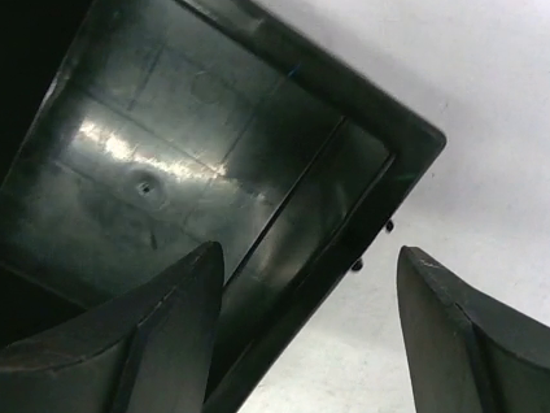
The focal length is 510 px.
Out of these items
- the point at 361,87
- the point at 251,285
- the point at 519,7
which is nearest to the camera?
the point at 361,87

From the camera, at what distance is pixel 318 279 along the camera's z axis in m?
0.135

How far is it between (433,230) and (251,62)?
102 millimetres

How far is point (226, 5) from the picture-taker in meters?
0.112

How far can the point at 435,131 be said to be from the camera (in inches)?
4.65

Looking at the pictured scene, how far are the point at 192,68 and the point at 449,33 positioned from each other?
0.316 feet

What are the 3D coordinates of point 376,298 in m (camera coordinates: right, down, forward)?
(0.046, 0.041, 0.226)

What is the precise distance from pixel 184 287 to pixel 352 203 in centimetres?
4.6

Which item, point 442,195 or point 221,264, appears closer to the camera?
point 221,264

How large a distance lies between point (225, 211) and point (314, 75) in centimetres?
10.6

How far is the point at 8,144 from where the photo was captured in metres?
0.200

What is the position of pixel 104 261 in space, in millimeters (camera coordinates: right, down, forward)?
(-72, 23, 223)

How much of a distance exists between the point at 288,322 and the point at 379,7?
4.58 inches

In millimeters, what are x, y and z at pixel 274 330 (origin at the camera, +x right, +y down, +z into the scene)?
(0, 34, 143)

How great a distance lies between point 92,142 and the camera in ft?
0.672

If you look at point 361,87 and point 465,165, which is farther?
point 465,165

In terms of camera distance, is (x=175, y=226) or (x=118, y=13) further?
(x=175, y=226)

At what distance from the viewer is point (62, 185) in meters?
0.212

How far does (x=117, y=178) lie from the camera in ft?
0.688

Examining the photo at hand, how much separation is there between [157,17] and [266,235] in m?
0.094

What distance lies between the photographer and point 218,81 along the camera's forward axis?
7.57 inches

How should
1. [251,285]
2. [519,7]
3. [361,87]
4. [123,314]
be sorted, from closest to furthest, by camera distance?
[123,314], [361,87], [519,7], [251,285]

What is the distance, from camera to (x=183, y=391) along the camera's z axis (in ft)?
0.360
